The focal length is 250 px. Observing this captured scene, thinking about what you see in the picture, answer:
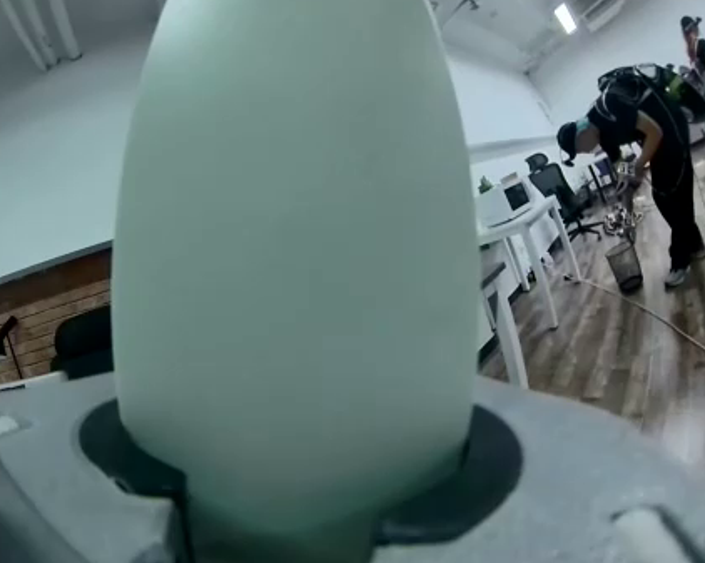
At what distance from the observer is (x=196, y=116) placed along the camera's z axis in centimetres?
4.7

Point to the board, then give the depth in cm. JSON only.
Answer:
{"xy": [288, 221], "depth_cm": 5.5}

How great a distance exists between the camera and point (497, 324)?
92.5 cm

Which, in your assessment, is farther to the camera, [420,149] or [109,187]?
[109,187]

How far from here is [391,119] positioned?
59 millimetres

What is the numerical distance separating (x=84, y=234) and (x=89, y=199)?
179 millimetres

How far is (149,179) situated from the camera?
0.149 ft

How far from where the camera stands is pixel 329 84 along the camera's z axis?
0.181 feet

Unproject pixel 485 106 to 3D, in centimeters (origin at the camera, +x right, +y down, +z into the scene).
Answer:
(174.5, -202.7, 255.6)

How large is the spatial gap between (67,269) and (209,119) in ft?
4.95

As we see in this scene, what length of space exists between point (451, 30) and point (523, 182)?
8.145 feet

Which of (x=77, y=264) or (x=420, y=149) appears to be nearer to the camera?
(x=420, y=149)

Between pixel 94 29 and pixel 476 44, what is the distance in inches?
183.83

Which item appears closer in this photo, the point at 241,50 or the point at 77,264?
the point at 241,50

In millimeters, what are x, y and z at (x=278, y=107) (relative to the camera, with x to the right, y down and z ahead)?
(-18, -44, 52)

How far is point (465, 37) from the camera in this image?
248.6cm

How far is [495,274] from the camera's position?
2.760ft

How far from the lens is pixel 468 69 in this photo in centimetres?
262.2
